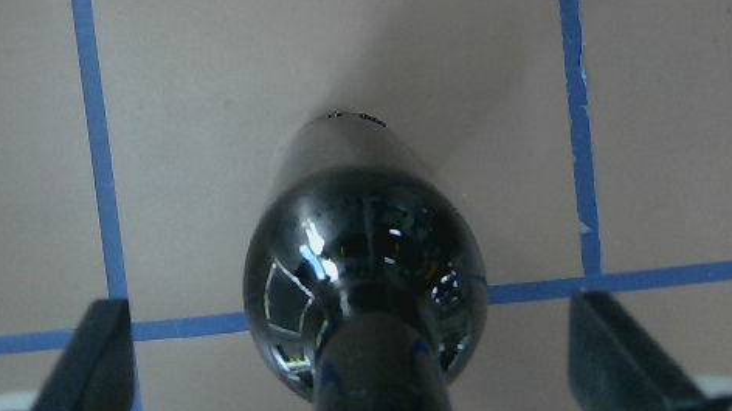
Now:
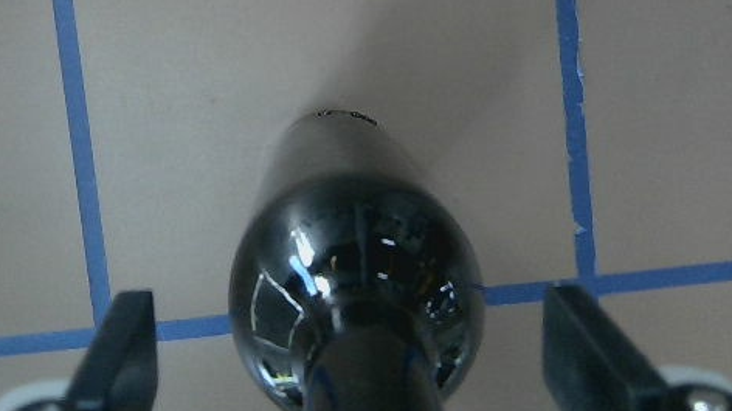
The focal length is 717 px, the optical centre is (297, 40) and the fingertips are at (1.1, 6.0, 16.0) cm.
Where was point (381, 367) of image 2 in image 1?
[388, 350]
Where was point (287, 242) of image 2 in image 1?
[298, 232]
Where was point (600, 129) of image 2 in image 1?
[605, 130]
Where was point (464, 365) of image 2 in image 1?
[466, 350]
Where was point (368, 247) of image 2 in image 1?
[375, 236]
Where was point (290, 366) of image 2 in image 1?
[302, 350]
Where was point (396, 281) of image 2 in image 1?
[402, 266]
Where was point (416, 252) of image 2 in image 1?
[421, 241]
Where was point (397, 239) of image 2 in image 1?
[403, 229]
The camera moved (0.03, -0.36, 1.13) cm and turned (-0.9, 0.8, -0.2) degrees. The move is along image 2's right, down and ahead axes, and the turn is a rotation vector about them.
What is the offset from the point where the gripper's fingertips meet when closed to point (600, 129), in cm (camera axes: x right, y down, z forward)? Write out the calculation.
Match in image 1: (605, 130)
Lens distortion: small
Without the rotation = (605, 130) rotated by (0.9, -0.8, 0.2) degrees = (592, 119)
Shift in y = 119 - 129 = -10 px
Pixels from centre = 119 - 40 = 79 px
Depth = (focal length * move down - pixels from centre * move ahead) / shift = (717 * (-0.36) - 79 * 1.13) / (-10) = (-258.12 - 89.27) / (-10) = -347.39 / (-10) = 34.7 cm
Right of the camera = (x - centre x) * depth / focal length = (600 - 297) * 34.7 / 717 = 14.7 cm
Down from the camera = (y - centre y) * depth / focal length = (129 - 40) * 34.7 / 717 = 4.3 cm
From the fingertips = (right, down, depth) - fingertips = (14.7, 4.3, 34.7) - (1.1, 6.0, 16.0) = (13.6, -1.7, 18.7) cm
Would the fingertips close on that exact spot? no
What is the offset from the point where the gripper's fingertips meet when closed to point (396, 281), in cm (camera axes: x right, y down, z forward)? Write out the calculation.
Match in image 1: (402, 266)
Lens distortion: small
Without the rotation = (402, 266) rotated by (0.9, -0.8, 0.2) degrees = (391, 254)
Shift in y = 254 - 281 = -27 px
Pixels from centre = 254 - 40 = 214 px
Depth = (focal length * move down - pixels from centre * move ahead) / shift = (717 * (-0.36) - 214 * 1.13) / (-27) = (-258.12 - 241.82) / (-27) = -499.94 / (-27) = 18.5 cm
Right of the camera = (x - centre x) * depth / focal length = (396 - 297) * 18.5 / 717 = 2.6 cm
Down from the camera = (y - centre y) * depth / focal length = (281 - 40) * 18.5 / 717 = 6.2 cm
From the fingertips = (right, down, depth) - fingertips = (2.6, 6.2, 18.5) - (1.1, 6.0, 16.0) = (1.5, 0.2, 2.5) cm
Would the fingertips close on that exact spot? no
